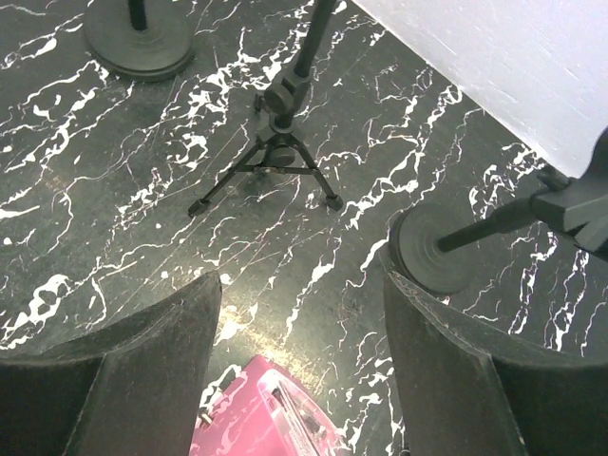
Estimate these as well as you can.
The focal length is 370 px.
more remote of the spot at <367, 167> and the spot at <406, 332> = the spot at <367, 167>
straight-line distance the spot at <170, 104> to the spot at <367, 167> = 9.2 inches
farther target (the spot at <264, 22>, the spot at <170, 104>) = the spot at <264, 22>
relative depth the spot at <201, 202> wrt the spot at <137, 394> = 11.3 inches
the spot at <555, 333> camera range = 17.8 inches
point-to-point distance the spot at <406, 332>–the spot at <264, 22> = 18.5 inches
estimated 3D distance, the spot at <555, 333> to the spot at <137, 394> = 20.3 inches
